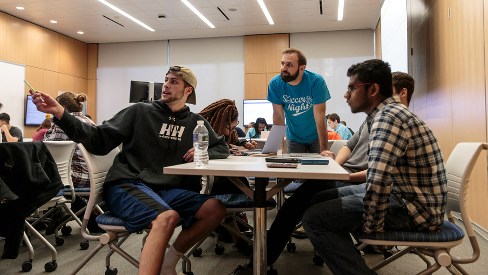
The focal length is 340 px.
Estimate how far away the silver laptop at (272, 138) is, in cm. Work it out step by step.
Edge pixels: (280, 125), (268, 154)
Physical size ≈ 19.5 cm
Apparent size = √((280 − 268)² + (154 − 125)²) = 31 px
Distance = focal length × physical size ÷ apparent size = 340 × 19.5 ÷ 31 = 213.9 cm
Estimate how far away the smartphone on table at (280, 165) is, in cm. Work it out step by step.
Edge pixels: (266, 164), (297, 165)
Physical size ≈ 12.5 cm
Apparent size = √((297 − 266)² + (165 − 164)²) = 31 px
Distance = focal length × physical size ÷ apparent size = 340 × 12.5 ÷ 31 = 137.1 cm
